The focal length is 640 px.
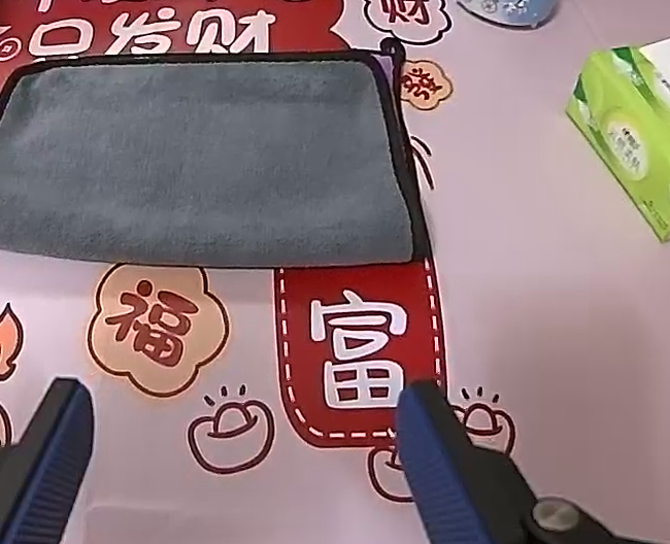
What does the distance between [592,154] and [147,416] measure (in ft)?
1.183

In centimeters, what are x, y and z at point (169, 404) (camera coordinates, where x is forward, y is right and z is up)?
(32.5, -8.7, -7.2)

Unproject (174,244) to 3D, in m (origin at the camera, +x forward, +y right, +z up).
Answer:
(0.354, -0.092, 0.015)

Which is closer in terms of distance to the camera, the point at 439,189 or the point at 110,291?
the point at 110,291

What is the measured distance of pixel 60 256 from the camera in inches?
13.93

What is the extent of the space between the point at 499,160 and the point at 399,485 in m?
0.237

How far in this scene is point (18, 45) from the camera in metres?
0.467

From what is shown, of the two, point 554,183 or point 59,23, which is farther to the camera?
point 59,23

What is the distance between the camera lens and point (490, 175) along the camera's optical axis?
1.393 ft

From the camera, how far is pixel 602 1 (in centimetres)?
56.1

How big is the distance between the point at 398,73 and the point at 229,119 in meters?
0.136

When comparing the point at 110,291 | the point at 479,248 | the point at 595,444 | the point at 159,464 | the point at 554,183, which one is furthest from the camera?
the point at 554,183

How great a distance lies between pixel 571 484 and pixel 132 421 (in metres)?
0.242

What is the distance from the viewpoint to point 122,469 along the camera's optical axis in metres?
0.303

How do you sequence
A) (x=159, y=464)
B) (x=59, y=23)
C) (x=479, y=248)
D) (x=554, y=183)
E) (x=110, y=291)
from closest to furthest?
(x=159, y=464) < (x=110, y=291) < (x=479, y=248) < (x=554, y=183) < (x=59, y=23)

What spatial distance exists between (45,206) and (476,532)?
341 mm

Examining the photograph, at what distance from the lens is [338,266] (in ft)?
1.238

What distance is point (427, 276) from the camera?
37.9 centimetres

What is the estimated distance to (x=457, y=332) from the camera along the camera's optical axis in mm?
362

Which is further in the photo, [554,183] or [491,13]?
[491,13]

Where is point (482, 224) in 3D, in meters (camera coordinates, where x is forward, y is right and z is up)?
(0.403, 0.097, 0.030)

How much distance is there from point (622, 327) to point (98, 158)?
358 mm

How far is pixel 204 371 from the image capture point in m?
0.336
